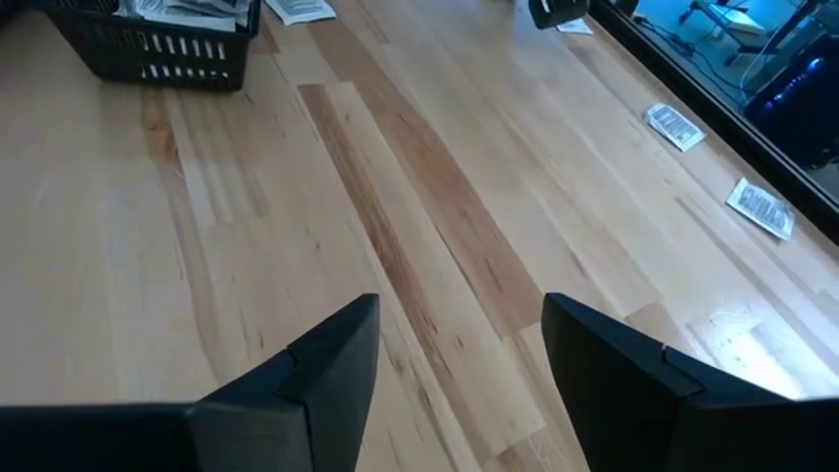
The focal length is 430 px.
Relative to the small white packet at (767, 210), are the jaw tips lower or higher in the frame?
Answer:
lower
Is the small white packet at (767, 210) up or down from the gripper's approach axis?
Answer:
down
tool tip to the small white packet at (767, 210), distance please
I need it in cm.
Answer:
40.7 centimeters
